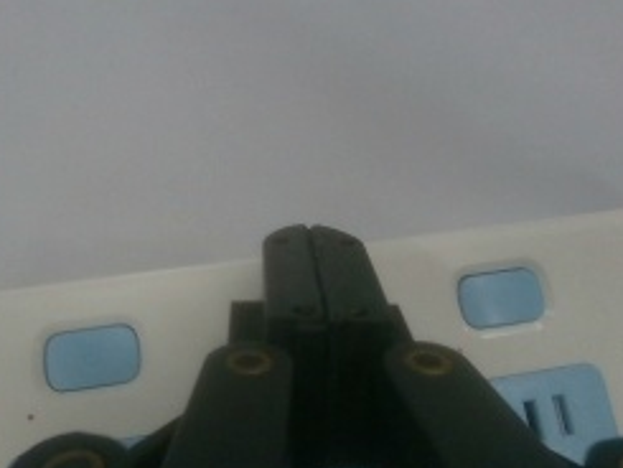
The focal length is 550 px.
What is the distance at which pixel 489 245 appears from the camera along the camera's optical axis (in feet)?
0.402

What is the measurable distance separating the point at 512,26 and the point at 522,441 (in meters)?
0.149

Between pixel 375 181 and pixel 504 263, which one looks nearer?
pixel 504 263

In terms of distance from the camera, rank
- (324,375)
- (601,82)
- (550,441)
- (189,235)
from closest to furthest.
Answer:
(324,375), (550,441), (189,235), (601,82)

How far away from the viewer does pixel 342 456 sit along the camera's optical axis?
7.9 centimetres

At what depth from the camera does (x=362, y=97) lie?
0.526ft

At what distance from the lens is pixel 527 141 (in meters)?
0.166

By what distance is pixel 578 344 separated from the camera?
120mm

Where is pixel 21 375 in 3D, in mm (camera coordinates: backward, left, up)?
(-100, 55, -27)

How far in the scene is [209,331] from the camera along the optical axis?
0.354 ft

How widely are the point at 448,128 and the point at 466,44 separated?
0.028m

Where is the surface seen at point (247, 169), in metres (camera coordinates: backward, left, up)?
(-0.150, 0.018, 0.018)

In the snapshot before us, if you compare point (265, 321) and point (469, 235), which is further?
point (469, 235)

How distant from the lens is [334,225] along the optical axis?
15.1 centimetres

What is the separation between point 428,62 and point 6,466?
0.485ft

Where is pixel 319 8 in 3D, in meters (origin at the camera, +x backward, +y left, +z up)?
(-0.165, -0.002, 0.067)

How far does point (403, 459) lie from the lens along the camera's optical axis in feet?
0.216

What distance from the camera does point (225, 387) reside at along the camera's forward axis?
6.5cm

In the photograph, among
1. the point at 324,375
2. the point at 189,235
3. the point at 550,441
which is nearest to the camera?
the point at 324,375

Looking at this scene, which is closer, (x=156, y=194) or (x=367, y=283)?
(x=367, y=283)

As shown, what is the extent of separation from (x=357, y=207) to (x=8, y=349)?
92mm

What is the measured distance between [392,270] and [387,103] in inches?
2.48

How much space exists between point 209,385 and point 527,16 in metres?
0.160
